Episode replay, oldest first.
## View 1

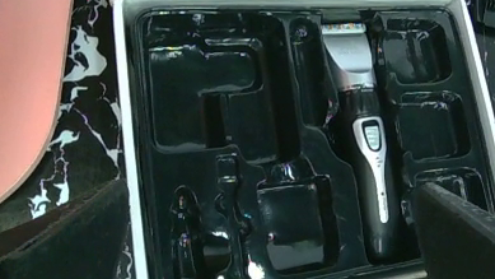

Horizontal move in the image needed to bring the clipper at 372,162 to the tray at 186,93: left.
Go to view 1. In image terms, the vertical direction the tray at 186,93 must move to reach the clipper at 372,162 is down.
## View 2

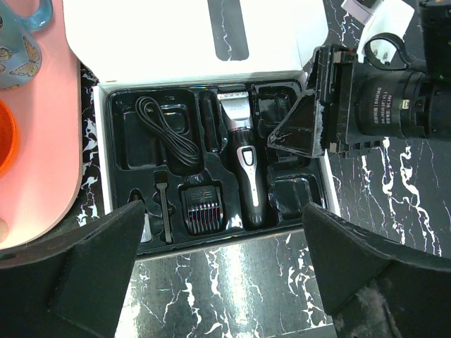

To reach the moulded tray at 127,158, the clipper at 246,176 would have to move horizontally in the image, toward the left.
